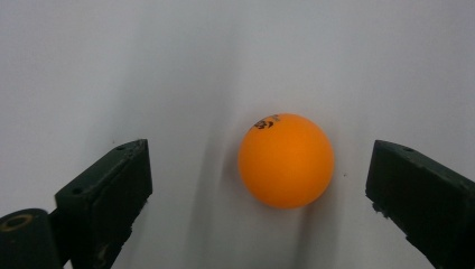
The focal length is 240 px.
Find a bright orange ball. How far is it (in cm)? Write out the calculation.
Location: (286, 161)
Opposite edges: (245, 134), (325, 187)
Apparent size = sqrt((325 - 245)^2 + (187 - 134)^2) = 96 px
Real size ≈ 3.9 cm
Depth = focal length * real size / apparent size = 240 * 3.9 / 96 = 9.8 cm
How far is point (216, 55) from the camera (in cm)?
14.3
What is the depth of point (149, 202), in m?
0.13
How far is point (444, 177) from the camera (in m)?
0.06
